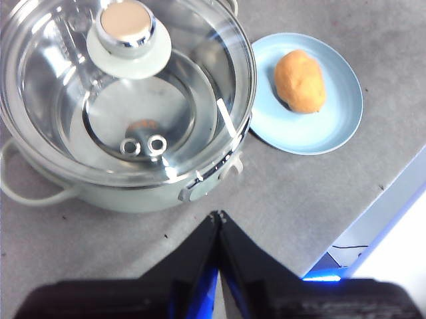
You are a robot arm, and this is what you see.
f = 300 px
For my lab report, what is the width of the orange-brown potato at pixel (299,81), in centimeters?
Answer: About 6.5 centimeters.
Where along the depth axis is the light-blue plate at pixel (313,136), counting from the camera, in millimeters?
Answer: Roughly 451 millimeters from the viewpoint.
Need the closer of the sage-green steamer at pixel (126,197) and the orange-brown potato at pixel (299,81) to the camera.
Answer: I'd say the sage-green steamer.
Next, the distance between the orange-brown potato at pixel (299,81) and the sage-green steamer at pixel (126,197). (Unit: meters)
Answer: It comes to 0.281 meters.
